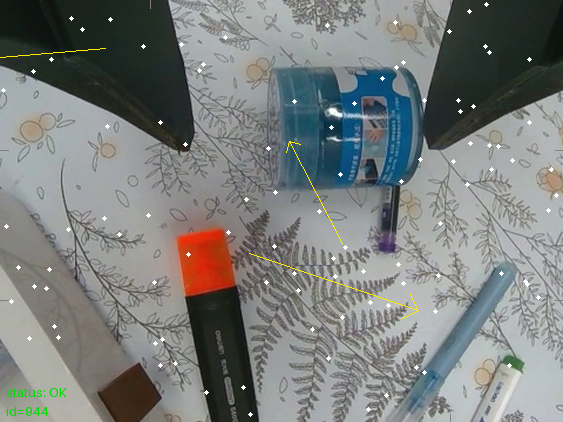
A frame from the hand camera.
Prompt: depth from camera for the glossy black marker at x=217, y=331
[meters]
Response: about 0.241 m

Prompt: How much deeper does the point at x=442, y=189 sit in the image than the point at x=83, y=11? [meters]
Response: about 0.205 m

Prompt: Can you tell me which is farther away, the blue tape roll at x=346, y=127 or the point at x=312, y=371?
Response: the point at x=312, y=371

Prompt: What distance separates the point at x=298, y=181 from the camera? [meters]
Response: about 0.228 m

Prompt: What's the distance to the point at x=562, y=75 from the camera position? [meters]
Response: about 0.082 m

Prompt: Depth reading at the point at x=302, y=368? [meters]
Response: about 0.257 m

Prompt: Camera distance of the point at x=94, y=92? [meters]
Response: about 0.096 m

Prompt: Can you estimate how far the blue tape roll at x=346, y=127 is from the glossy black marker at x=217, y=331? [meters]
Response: about 0.122 m

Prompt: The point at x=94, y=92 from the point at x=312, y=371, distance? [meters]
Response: about 0.206 m

